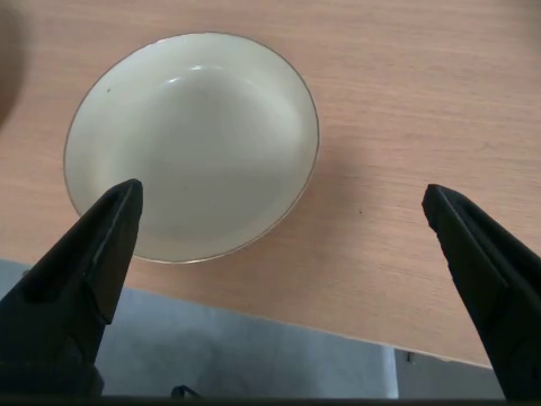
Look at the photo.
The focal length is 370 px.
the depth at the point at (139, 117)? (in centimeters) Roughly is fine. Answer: 22 centimeters, roughly.
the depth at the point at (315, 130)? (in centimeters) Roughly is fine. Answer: 20 centimeters, roughly.
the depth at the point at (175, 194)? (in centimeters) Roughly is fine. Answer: 20 centimeters, roughly.
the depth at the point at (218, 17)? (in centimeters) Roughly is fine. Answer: 24 centimeters, roughly.
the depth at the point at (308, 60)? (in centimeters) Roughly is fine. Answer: 22 centimeters, roughly.
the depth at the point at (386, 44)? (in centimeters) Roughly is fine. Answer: 22 centimeters, roughly.
